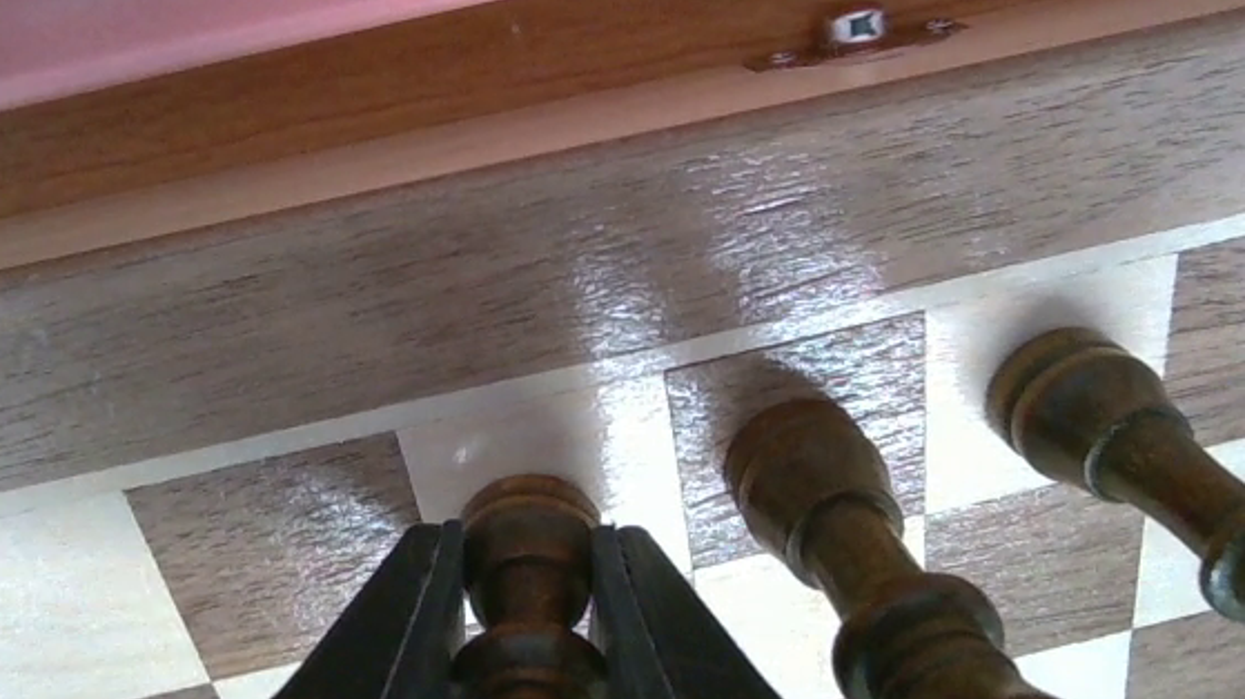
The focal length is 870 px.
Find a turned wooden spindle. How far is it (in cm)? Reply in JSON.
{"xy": [920, 662], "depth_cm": 7.0}
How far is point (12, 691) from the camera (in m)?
0.104
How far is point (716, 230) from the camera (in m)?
0.092
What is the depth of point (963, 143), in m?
0.091
